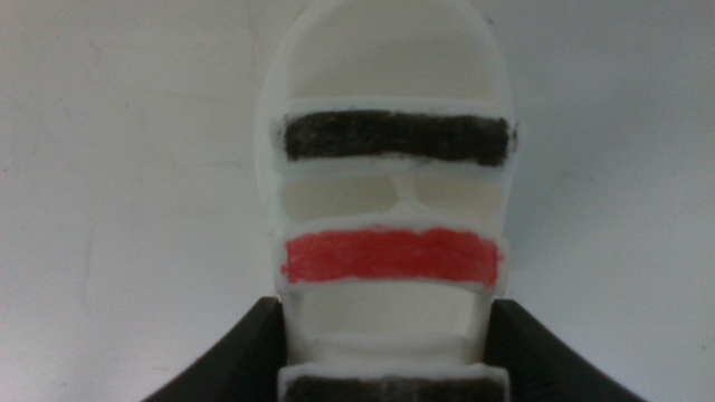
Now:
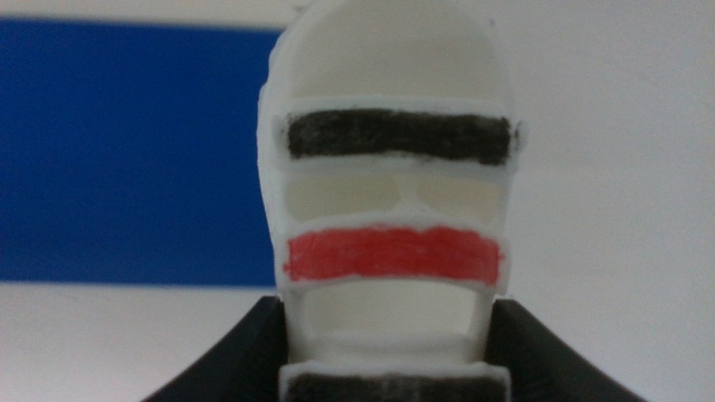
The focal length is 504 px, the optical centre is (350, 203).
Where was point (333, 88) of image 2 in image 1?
moved
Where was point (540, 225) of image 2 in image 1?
out of view
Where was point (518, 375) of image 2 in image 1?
on the gripper
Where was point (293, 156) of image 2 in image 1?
moved
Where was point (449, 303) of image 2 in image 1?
moved
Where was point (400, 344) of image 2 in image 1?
moved
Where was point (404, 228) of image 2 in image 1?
moved
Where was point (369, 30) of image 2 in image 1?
moved
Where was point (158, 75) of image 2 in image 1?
out of view
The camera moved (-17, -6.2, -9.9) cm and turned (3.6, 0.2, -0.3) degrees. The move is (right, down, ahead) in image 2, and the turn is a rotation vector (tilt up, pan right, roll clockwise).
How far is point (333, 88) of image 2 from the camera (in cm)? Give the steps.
Match in image 1: it moved, so can't triangulate
Depth by eye ≈ 8.8 cm
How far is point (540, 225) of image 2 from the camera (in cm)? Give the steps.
Match in image 1: out of view, so can't triangulate
Depth by eye ≈ 21.1 cm
